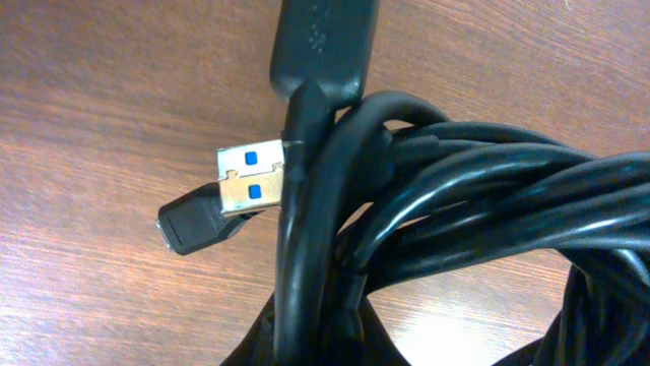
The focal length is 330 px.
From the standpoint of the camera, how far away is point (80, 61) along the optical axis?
0.20 meters

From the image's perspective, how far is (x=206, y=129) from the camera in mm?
218

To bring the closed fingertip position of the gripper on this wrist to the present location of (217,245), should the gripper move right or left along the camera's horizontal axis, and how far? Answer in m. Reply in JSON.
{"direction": "left", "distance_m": 0.070}

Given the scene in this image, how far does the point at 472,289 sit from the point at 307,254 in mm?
244

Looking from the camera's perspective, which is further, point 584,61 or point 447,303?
point 584,61

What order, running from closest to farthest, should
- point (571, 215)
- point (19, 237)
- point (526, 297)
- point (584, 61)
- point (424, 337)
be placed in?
point (571, 215) < point (19, 237) < point (424, 337) < point (526, 297) < point (584, 61)

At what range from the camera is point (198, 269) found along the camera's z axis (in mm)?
214

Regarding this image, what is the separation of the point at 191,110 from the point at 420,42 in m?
0.18

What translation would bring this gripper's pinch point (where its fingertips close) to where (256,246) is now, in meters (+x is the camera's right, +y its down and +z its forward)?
(-0.046, 0.009, 0.128)

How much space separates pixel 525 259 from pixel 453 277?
7.1 centimetres

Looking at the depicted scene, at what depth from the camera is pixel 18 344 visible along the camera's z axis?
189 mm

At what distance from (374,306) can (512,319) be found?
125 mm

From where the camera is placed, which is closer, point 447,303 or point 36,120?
point 36,120

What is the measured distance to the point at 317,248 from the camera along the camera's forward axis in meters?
0.07

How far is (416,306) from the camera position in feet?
0.82

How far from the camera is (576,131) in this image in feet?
0.97

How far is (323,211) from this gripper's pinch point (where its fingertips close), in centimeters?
4.0

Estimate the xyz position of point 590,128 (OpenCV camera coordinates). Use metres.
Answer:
(0.243, -0.050, 0.299)

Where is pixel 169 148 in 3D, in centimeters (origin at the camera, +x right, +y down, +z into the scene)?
(-10.1, -2.2, 21.2)

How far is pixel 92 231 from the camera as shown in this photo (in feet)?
0.66

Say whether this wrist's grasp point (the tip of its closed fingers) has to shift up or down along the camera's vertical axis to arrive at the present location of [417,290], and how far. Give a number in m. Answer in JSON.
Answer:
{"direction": "down", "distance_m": 0.048}

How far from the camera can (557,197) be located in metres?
0.07

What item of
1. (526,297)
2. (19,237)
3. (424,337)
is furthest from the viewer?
(526,297)

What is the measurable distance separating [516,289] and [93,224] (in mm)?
317

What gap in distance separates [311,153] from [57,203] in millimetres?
200

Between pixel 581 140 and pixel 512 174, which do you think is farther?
pixel 581 140

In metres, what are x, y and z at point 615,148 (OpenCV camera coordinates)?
(0.272, -0.032, 0.305)
